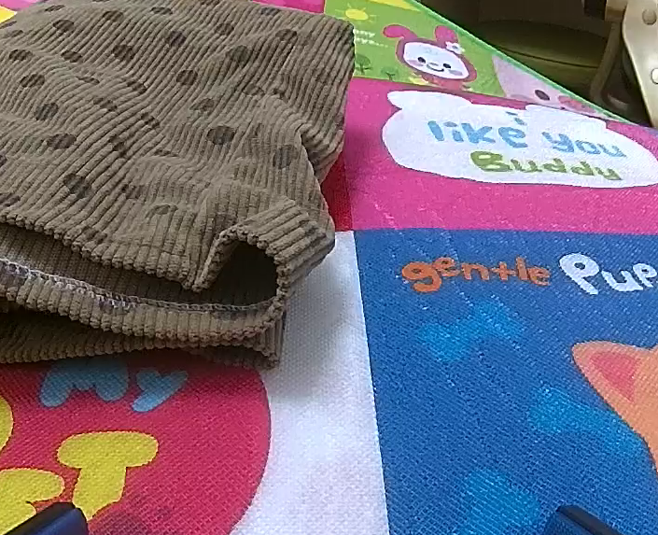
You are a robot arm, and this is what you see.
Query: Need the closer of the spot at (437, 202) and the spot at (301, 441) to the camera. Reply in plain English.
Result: The spot at (301, 441) is in front.
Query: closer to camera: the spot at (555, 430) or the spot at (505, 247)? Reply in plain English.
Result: The spot at (555, 430) is closer.
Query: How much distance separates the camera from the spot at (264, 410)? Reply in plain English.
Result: It's about 18.1 centimetres away.
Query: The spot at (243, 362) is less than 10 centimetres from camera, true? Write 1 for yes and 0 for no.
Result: 0
